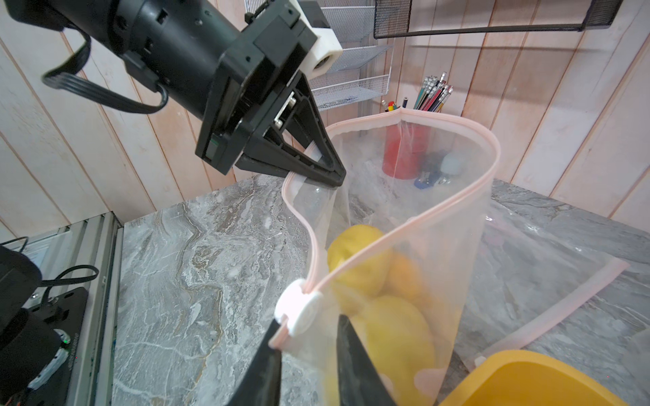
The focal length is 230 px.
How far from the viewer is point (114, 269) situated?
0.37m

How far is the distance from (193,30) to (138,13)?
2.7 centimetres

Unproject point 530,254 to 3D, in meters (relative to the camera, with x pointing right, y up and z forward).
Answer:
(0.325, -0.076, 0.336)

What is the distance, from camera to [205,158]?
6.10 inches

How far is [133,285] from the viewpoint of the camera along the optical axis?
13.45 inches

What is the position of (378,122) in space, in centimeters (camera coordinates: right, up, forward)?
(5.5, 6.0, 18.5)

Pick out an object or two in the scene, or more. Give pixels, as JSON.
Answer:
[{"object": "white slider", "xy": [299, 309]}, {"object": "zipper bag", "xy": [440, 246]}]

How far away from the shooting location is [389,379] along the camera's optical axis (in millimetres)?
124

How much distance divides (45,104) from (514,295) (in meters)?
0.78

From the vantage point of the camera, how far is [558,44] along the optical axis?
1.257 ft

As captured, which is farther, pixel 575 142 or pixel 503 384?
pixel 575 142

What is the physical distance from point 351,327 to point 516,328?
29.3 centimetres

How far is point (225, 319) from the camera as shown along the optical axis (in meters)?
0.29

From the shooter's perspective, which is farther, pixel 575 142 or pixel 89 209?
pixel 89 209

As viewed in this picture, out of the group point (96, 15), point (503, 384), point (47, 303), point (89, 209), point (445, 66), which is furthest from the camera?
point (445, 66)

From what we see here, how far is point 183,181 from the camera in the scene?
567mm

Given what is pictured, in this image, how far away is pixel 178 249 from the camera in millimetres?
396

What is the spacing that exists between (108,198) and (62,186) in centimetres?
7.3
